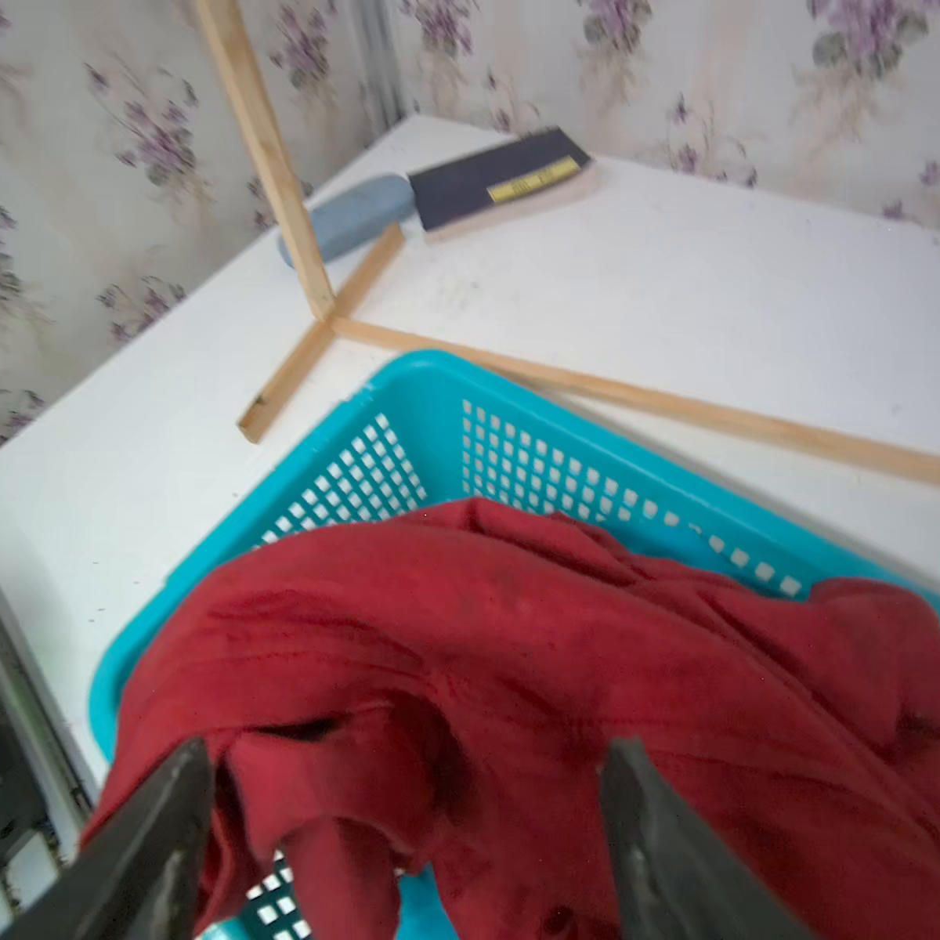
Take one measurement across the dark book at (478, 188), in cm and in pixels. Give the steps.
Physical size ≈ 18.5 cm
Opposite edges: (417, 208), (588, 153)
Size in pixels = √((588 - 417)² + (208 - 153)²) = 180 px
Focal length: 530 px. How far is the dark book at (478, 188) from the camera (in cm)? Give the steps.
Distance = focal length × physical size / size in pixels = 530 × 18.5 / 180 = 54.5 cm
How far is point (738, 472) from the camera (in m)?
0.354
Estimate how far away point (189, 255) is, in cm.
66.4
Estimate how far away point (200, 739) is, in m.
0.104
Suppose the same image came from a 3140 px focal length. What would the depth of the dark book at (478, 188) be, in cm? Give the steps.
Distance = focal length × physical size / size in pixels = 3140 × 18.5 / 180 = 322.7 cm
